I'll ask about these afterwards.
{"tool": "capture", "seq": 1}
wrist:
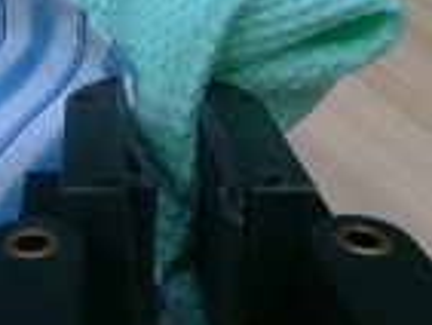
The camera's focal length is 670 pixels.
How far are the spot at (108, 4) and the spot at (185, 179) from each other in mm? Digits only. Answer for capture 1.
35

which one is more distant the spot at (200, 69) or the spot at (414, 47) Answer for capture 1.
spot at (414, 47)

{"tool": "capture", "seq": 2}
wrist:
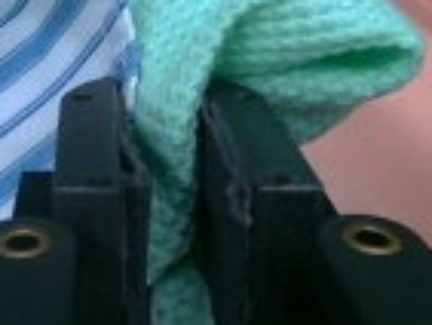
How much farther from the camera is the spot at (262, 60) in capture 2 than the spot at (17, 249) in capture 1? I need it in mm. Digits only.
29

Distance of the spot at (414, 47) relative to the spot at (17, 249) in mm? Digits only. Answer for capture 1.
284

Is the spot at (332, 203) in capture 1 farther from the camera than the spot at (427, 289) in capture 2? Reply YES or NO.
YES

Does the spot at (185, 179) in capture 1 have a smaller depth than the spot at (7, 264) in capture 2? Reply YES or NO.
NO

